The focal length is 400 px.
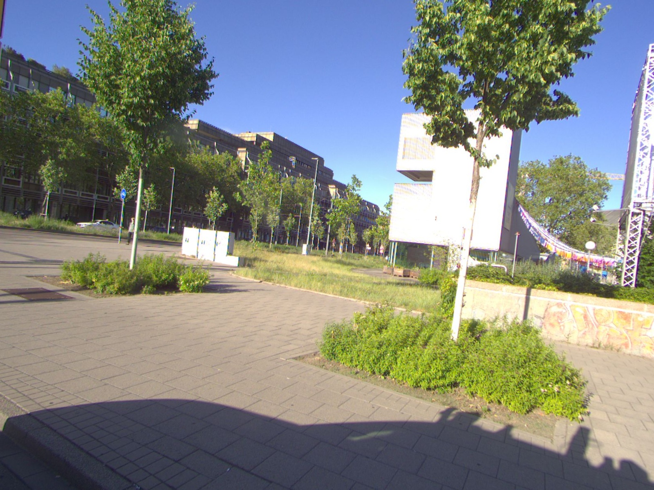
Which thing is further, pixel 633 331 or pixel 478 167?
pixel 633 331

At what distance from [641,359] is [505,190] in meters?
26.0

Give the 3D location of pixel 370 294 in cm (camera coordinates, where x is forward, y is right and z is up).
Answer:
(1159, 127, -138)

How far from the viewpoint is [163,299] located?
7797 millimetres

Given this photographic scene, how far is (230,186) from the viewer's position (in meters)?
80.4

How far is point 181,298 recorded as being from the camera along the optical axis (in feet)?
26.5

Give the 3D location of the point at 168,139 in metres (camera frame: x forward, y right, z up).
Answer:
(9.21, -3.49, 2.25)

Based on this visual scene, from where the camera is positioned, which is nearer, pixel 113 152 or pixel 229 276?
pixel 229 276

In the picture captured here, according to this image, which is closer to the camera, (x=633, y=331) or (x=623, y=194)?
(x=633, y=331)

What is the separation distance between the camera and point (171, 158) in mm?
9249

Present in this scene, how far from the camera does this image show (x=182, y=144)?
9.32 m

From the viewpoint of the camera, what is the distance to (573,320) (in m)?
7.57

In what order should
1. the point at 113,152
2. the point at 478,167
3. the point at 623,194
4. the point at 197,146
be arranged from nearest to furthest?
the point at 478,167, the point at 197,146, the point at 623,194, the point at 113,152

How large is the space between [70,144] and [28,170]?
1042 cm

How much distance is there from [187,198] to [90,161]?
74.6ft

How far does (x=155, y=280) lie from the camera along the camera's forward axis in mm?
8459

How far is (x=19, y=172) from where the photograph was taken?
59579 mm

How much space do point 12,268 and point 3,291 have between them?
344 centimetres

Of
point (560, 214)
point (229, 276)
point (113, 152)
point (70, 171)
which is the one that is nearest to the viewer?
point (229, 276)

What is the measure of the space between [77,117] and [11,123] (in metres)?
8.16

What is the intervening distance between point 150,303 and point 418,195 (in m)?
29.7

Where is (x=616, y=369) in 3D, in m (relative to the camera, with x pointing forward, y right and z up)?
(5.86, 4.42, -1.83)

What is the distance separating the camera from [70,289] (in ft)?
26.5
